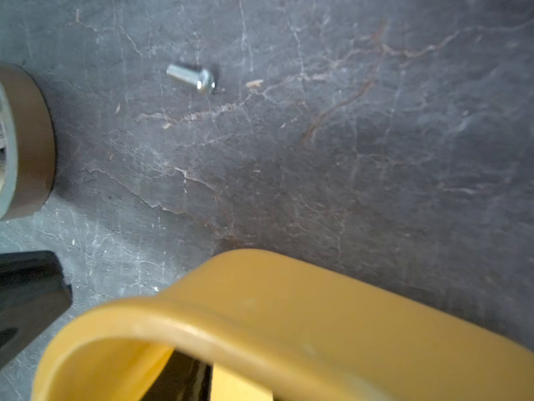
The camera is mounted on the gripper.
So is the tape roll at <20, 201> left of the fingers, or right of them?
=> left
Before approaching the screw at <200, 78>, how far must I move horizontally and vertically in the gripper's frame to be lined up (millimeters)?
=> left: 20 mm, then up: 86 mm
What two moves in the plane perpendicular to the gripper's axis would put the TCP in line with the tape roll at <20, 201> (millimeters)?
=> left: 142 mm, then up: 21 mm
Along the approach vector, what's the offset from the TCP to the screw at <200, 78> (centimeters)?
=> 5.2 cm
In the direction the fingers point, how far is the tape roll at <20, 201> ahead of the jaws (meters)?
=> 0.062 m
